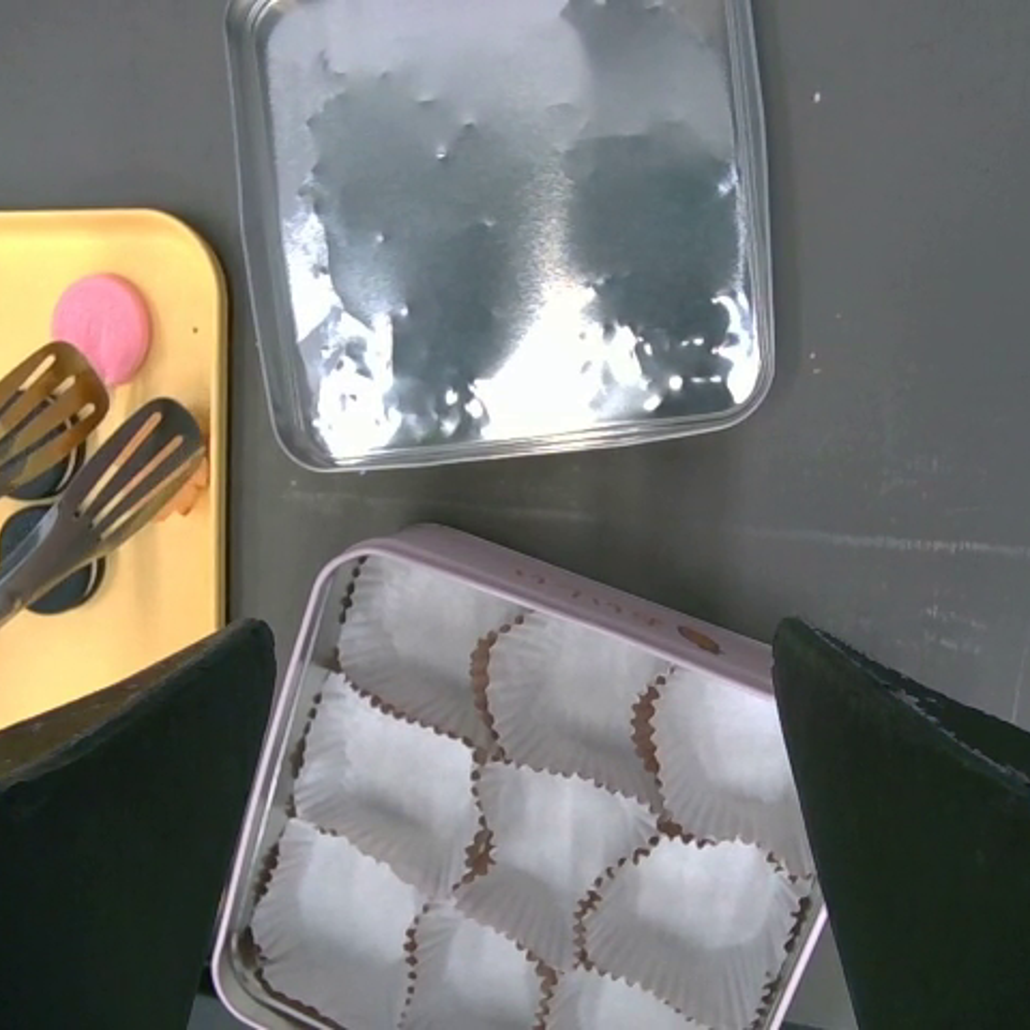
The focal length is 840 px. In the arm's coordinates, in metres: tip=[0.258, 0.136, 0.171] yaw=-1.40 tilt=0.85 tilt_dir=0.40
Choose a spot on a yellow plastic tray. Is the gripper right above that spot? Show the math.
Yellow plastic tray: at (159, 601)
Where the gripper would land: (636, 558)
Error right in the picture: about -0.197 m
Error up in the picture: about -0.024 m
Picture right, in the arm's axes = (cos(yaw), sin(yaw)) = (cos(-1.40), sin(-1.40)) = (0.170, -0.985)
Picture up, in the arm's axes = (-sin(yaw), cos(yaw)) = (0.985, 0.170)
Move = error right * picture right + error up * picture up = -0.197 * (0.170, -0.985) + (-0.024) * (0.985, 0.170) = (-0.057, 0.190) m
New position = tip + move = (0.258, 0.136) + (-0.057, 0.190) = (0.201, 0.326) m
Length of the move = sqrt((-0.057)^2 + 0.190^2) = 0.198 m
Lined up (within 0.02 m)? 0.198 >= 0.02, so no
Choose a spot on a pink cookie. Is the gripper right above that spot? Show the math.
Pink cookie: at (101, 316)
Where the gripper would land: (636, 558)
Error right in the picture: about -0.215 m
Error up in the picture: about 0.092 m
Picture right, in the arm's axes = (cos(yaw), sin(yaw)) = (cos(-1.40), sin(-1.40)) = (0.170, -0.985)
Picture up, in the arm's axes = (-sin(yaw), cos(yaw)) = (0.985, 0.170)
Move = error right * picture right + error up * picture up = -0.215 * (0.170, -0.985) + 0.092 * (0.985, 0.170) = (0.054, 0.227) m
New position = tip + move = (0.258, 0.136) + (0.054, 0.227) = (0.312, 0.363) m
Length of the move = sqrt(0.054^2 + 0.227^2) = 0.233 m
Lined up (within 0.02 m)? 0.233 >= 0.02, so no
